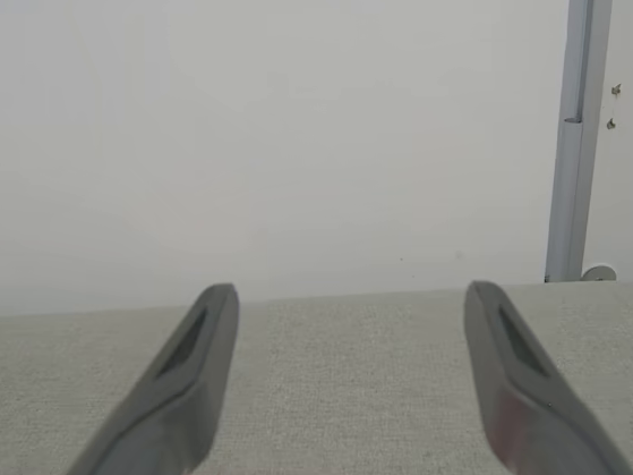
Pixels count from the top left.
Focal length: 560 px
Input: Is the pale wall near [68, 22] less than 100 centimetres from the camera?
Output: Yes.
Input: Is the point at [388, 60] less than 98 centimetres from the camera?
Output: Yes.
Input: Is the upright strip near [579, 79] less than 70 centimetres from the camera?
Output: Yes.
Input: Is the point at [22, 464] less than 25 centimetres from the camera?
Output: No.
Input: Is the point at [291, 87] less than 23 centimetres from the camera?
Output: No.
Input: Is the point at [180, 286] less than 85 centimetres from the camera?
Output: Yes.
